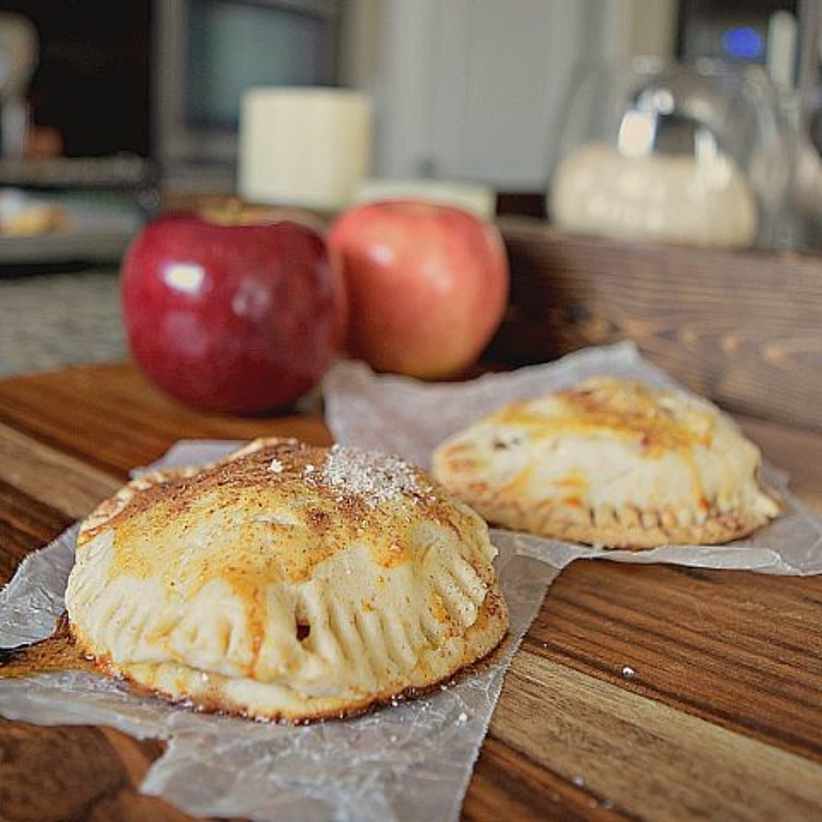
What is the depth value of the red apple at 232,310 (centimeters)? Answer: 67.0 centimeters
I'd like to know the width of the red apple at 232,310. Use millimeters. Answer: 85 millimeters
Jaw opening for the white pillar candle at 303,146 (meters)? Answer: 0.064 meters
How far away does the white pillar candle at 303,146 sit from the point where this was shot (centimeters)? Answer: 85.7 centimeters
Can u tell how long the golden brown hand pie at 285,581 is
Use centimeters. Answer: 11.6 centimeters
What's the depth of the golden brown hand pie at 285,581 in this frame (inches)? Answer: 18.7 inches
